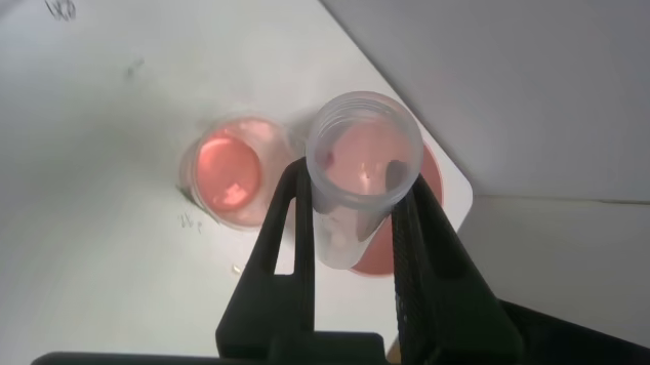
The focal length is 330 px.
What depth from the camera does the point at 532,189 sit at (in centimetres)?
41.3

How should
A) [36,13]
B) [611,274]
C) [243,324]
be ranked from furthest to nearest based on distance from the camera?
[611,274], [36,13], [243,324]

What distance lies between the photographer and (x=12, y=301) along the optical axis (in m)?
0.244

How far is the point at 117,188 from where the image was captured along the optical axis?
0.275m

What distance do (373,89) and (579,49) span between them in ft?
0.647

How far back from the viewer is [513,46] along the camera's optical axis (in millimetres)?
278

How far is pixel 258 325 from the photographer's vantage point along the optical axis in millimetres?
70

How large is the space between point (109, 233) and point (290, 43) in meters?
0.247

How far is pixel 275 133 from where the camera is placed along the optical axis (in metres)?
0.338

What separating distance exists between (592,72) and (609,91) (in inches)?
0.86

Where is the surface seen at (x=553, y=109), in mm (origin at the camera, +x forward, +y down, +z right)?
(303, -67, 208)

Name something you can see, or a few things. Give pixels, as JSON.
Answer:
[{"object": "emptied clear tube", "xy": [358, 173]}]

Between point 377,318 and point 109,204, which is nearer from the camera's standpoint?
point 109,204

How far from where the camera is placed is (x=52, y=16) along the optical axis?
0.841 feet

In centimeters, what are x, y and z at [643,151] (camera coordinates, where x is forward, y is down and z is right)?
(28.4, -2.7, 27.3)

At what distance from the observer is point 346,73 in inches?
14.81

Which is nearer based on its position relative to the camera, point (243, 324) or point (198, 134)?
point (243, 324)

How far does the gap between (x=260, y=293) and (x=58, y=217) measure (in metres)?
0.265
